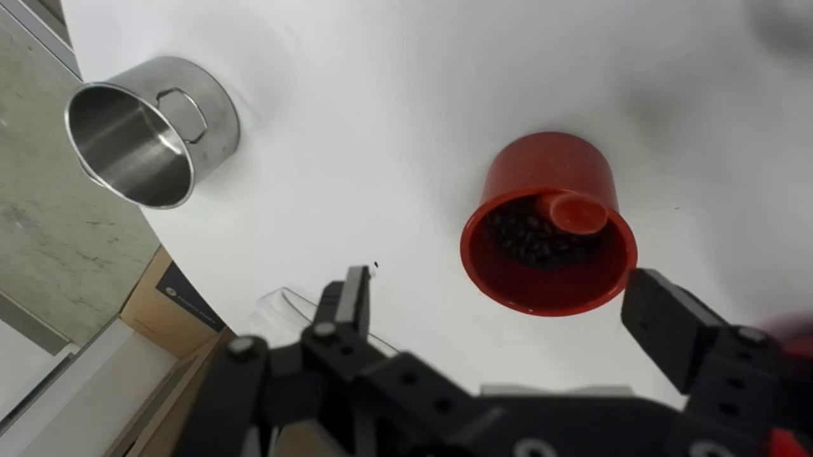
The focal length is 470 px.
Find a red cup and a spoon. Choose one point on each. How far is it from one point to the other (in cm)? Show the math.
Red cup: pixel (549, 159), depth ≈ 26.3 cm
Spoon: pixel (577, 214), depth ≈ 25.3 cm
Difference across the image ≈ 3.3 cm
Depth difference = 26.3 − 25.3 = 1.0 cm
Total distance = √(difference across the image² + depth difference²) = √(3.3² + 1.0²) = 3.4 cm
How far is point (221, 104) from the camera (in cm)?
34.2
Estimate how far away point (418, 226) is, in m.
0.379
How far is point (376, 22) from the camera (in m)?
0.287
